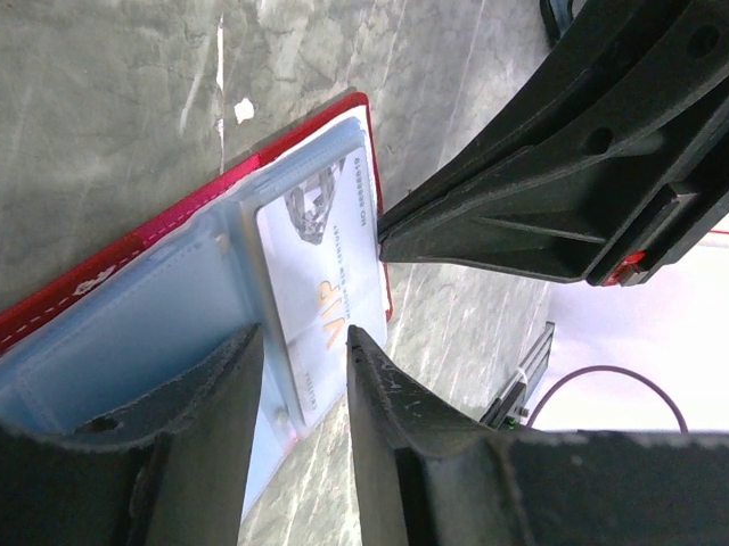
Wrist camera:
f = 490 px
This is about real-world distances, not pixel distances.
So how far is the spot at x=302, y=209 from the spot at x=150, y=35? -> About 61 millimeters
So how far is the spot at x=649, y=408 from the spot at x=240, y=156? -> About 740 millimeters
So how far is the spot at x=715, y=171 from the spot at x=546, y=117? -> About 55 millimeters
Would you say the spot at x=302, y=209 is behind the spot at x=649, y=408, depth-wise, from the camera's view? Reply YES or NO. -> NO
If I'm looking through this camera, how far away is the spot at x=240, y=156? -> About 134 millimeters
Checking: how far is the spot at x=546, y=117 from my camera right now? -> About 167 millimeters
Work out which of the spot at x=715, y=171 and the spot at x=205, y=382 is closer to the camera. -> The spot at x=205, y=382
